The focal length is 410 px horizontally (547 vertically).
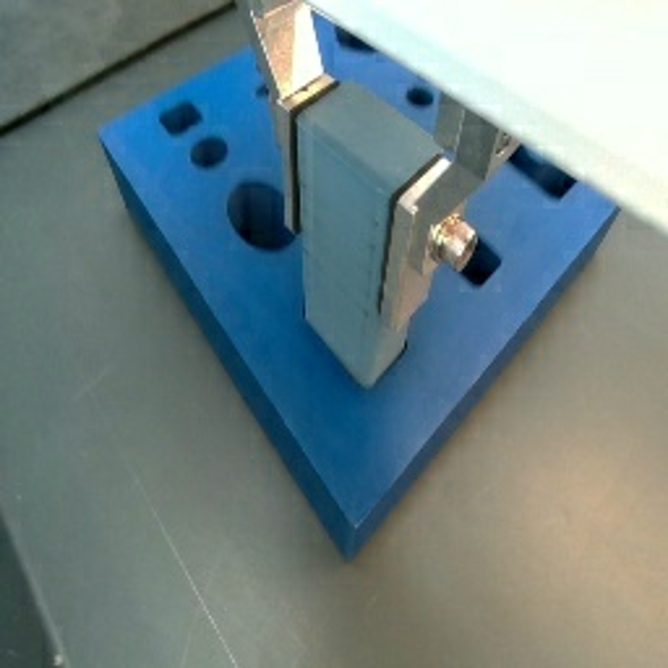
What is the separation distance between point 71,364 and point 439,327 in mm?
202

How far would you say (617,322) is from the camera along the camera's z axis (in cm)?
24.6

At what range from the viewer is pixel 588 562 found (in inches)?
7.43

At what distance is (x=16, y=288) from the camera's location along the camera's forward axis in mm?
254

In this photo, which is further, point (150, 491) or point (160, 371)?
point (160, 371)

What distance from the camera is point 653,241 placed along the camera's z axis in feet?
0.90

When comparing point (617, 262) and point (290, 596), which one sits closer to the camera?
point (290, 596)

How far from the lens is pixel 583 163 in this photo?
65mm

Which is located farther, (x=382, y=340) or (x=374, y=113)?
(x=382, y=340)

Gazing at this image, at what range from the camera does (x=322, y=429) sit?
0.537ft

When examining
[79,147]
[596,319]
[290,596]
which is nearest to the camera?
[290,596]

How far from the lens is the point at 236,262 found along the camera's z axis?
20.0 centimetres

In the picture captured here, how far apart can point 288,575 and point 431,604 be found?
0.07 metres

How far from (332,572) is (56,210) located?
26.1 cm

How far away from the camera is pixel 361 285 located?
14.1 cm

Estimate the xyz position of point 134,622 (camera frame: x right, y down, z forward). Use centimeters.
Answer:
(-8.4, 9.4, 17.7)

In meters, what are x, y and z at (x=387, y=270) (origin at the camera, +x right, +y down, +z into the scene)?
(0.019, -0.016, 0.128)

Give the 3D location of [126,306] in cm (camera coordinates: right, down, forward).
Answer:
(-12.2, -1.4, 24.8)

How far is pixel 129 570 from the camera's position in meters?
0.19

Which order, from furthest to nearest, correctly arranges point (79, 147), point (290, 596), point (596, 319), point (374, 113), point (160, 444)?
point (79, 147), point (596, 319), point (160, 444), point (290, 596), point (374, 113)

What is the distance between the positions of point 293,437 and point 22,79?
0.33 m

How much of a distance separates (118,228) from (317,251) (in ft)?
0.61

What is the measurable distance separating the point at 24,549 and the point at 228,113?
0.20 m
